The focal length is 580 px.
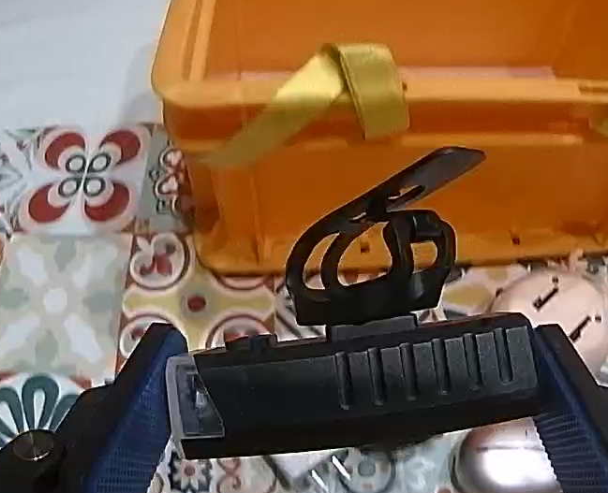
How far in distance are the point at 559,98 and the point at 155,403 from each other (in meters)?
0.206

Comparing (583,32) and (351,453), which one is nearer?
(351,453)

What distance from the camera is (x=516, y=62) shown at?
1.379 feet

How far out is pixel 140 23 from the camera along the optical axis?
485 millimetres

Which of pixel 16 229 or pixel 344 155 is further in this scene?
pixel 16 229

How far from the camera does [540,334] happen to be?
0.350 ft

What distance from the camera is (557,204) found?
0.313m

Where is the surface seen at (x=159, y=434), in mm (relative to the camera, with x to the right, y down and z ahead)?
(-28, 36, 103)

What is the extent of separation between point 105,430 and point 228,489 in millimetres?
217

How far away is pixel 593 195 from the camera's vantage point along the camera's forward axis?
1.007 ft

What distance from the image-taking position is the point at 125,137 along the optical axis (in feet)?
1.336

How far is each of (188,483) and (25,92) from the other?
1.131ft

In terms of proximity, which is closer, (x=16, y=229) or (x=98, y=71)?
(x=16, y=229)

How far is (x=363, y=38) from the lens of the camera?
1.313ft

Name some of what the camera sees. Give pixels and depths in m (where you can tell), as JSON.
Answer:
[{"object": "orange crate", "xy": [426, 72]}, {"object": "black clip-on holder", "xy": [361, 363], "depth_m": 0.104}]

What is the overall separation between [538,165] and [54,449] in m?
0.262

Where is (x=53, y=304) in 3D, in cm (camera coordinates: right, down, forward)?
(-15.5, 3.9, 33.4)

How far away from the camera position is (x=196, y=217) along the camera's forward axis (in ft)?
1.140
